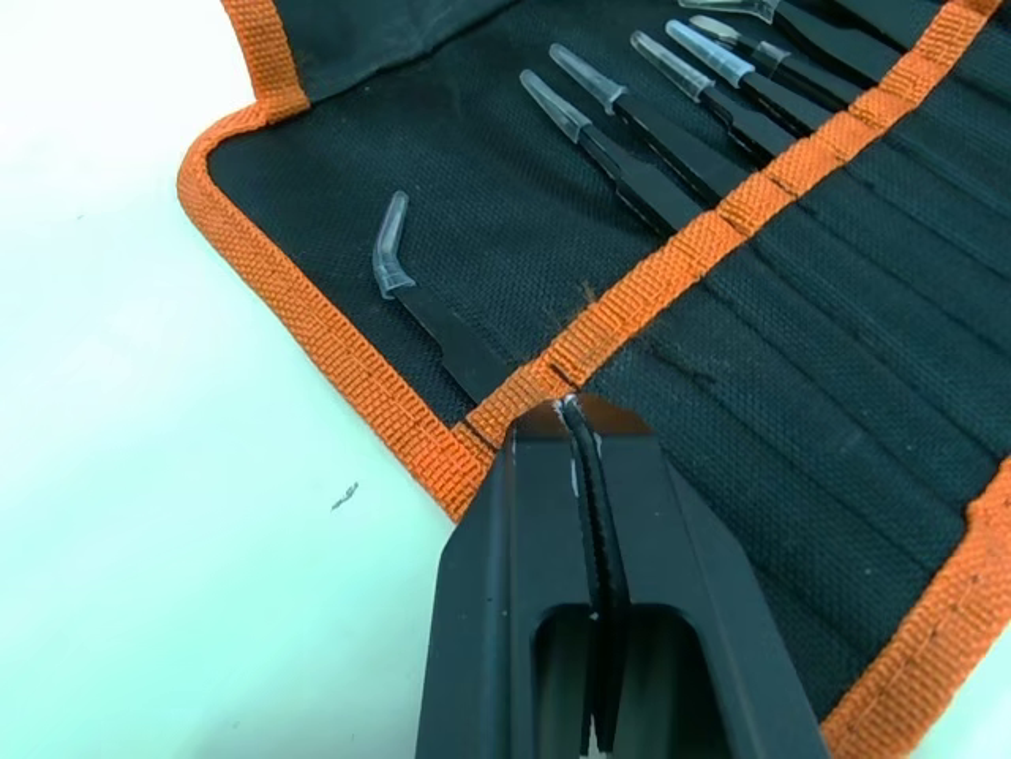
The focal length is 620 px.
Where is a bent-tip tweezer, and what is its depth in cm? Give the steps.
Location: (792, 109)
Edges: (668, 34), (819, 127)
Size in the image = √((819 − 668)² + (127 − 34)²) = 177 px
Real size ≈ 4.3 cm
Depth = focal length × real size / size in the image = 620 × 4.3 / 177 = 15.1 cm
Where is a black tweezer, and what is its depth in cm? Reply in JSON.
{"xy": [661, 204], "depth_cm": 12.5}
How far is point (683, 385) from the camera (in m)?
0.109
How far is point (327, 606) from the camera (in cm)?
9.9
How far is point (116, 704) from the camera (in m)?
0.093
